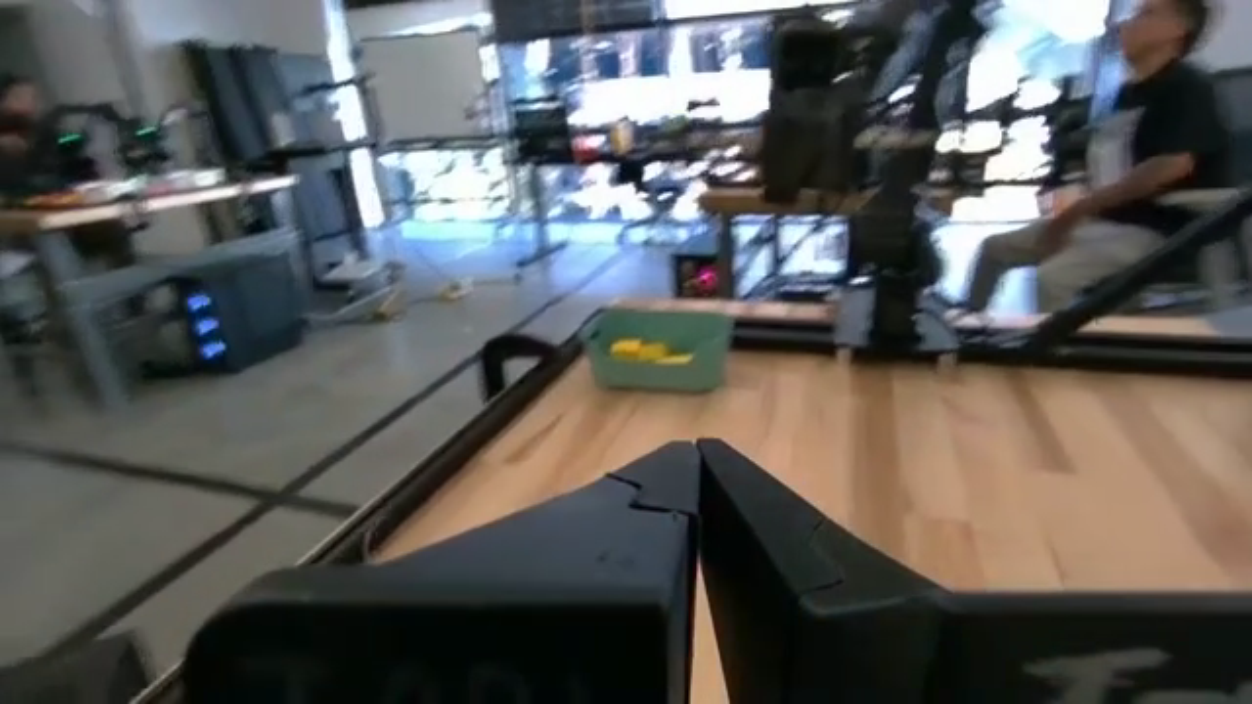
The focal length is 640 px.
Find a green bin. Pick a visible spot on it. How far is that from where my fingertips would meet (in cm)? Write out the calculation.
Where the fingertips would meet: at (691, 469), depth ≈ 11.0 cm
Green bin: at (697, 378), depth ≈ 65.9 cm
Ahead = object depth − fingertip depth = 65.9 − 11.0 = 54.9 cm
Right of the fingertips ≈ 5.7 cm
Down from the fingertips ≈ 0.1 cm
Straight-line distance = √(ahead² + right² + down²) = √(54.9² + 5.7² + 0.1²) = 55.2 cm
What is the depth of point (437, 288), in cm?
443.1
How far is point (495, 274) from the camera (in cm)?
471.3
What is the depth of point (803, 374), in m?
0.697
